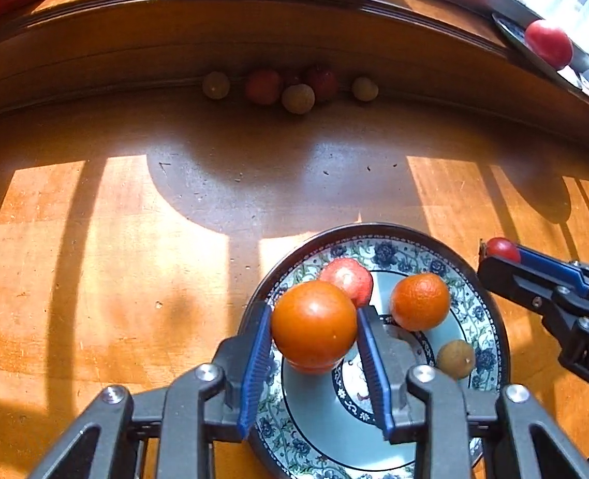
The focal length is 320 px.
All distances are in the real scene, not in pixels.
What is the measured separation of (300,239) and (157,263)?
9.2cm

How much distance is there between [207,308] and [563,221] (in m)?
0.385

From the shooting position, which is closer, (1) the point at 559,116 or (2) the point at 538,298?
(2) the point at 538,298

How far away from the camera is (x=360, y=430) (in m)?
0.152

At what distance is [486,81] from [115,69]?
384 millimetres

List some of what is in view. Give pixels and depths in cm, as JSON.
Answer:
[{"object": "patterned plate", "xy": [490, 318], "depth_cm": 18.3}, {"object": "orange fruit", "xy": [314, 325], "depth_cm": 10.6}, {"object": "wooden counter", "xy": [92, 240], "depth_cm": 17.8}, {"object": "pinkish-red fruit", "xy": [348, 277], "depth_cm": 16.0}, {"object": "mandarin", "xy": [421, 302], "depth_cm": 15.9}, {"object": "brown longan", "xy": [455, 359], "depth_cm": 15.6}]

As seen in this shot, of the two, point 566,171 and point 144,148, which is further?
point 566,171

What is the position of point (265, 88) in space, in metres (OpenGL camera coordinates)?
(-0.025, 0.121, -0.234)

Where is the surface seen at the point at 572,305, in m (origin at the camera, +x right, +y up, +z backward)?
(0.109, -0.027, -0.088)

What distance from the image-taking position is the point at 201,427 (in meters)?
0.061

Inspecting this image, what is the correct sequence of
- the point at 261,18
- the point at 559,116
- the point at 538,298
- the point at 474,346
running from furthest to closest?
the point at 559,116 > the point at 261,18 > the point at 474,346 > the point at 538,298

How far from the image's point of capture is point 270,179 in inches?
8.72

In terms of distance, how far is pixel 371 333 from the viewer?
0.327 feet

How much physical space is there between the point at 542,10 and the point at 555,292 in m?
0.601

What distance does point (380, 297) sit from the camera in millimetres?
190

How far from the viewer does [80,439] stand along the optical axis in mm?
52

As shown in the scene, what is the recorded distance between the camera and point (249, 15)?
0.666ft

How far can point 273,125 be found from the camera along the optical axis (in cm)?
24.6
